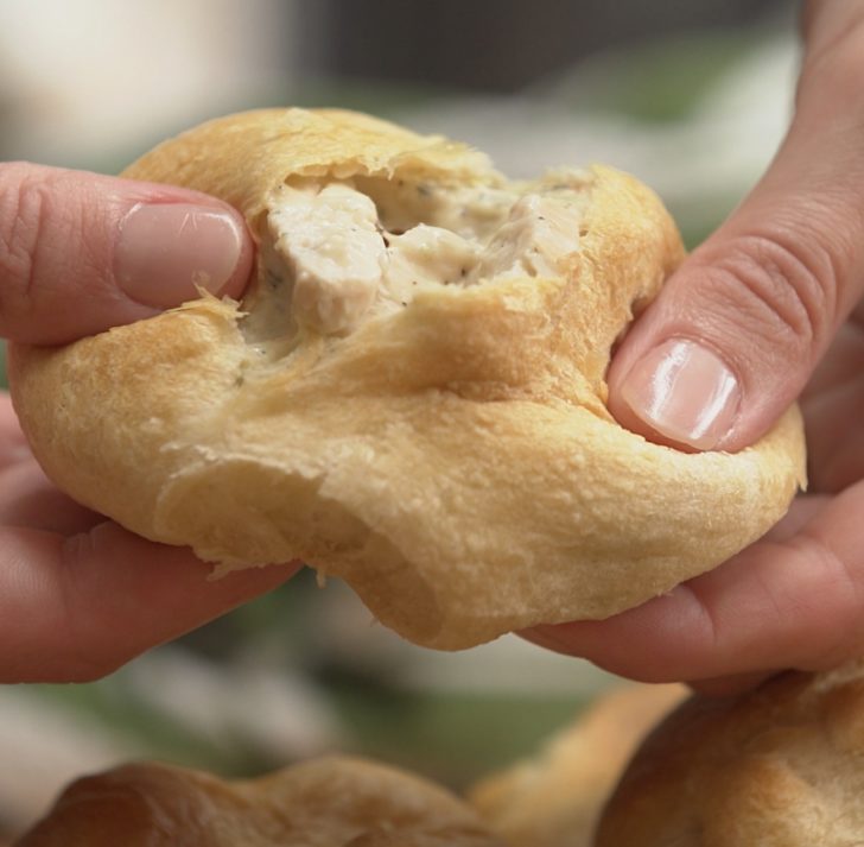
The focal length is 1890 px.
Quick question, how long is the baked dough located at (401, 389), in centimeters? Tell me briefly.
I'd put the baked dough located at (401, 389) at 9.2cm.
